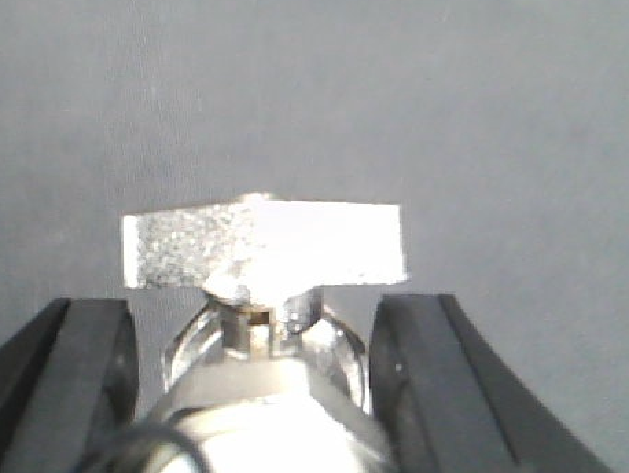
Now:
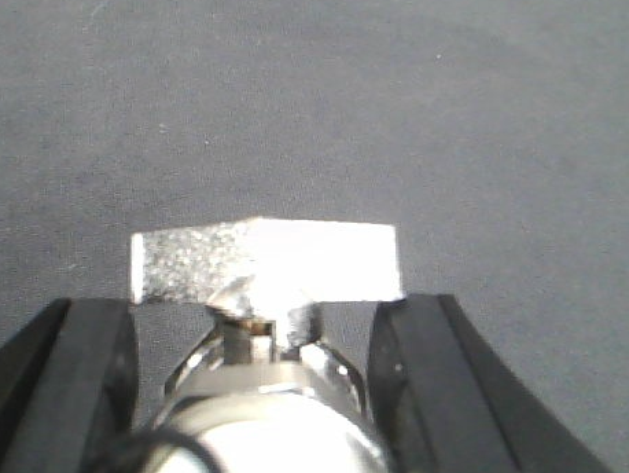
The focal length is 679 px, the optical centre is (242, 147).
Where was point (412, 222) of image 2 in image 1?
[415, 191]
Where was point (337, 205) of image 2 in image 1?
[336, 174]
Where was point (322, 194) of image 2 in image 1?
[321, 162]
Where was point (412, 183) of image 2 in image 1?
[416, 151]
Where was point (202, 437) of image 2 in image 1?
moved
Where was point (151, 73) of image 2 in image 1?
[141, 31]
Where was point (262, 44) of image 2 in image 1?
[259, 0]
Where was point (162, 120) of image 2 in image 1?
[153, 82]
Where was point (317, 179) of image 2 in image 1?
[317, 146]
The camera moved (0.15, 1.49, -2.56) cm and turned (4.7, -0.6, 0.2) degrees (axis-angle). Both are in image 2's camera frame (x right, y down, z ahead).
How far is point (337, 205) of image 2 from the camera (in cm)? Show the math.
Same point in image 1: (336, 174)
Lens distortion: small
Corrected for the turn = (336, 174) rotated by (-4.7, 0.6, -0.2) degrees = (344, 230)
Shift in y = 230 - 205 = 25 px
Pixels from centre = 230 - 147 = 83 px
Depth = (focal length × move down - pixels from centre × move ahead) / shift = (679 × 1.49 - 83 × (-2.56)) / 25 = (1011.71 - (-212.48)) / 25 = 1224.19 / 25 = 49.0 cm
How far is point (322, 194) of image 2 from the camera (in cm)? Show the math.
Same point in image 1: (321, 162)
Lens distortion: small
Corrected for the turn = (321, 162) rotated by (-4.7, 0.6, -0.2) degrees = (329, 218)
Shift in y = 218 - 194 = 24 px
Pixels from centre = 218 - 147 = 71 px
Depth = (focal length × move down - pixels from centre × move ahead) / shift = (679 × 1.49 - 71 × (-2.56)) / 24 = (1011.71 - (-181.76)) / 24 = 1193.47 / 24 = 49.7 cm
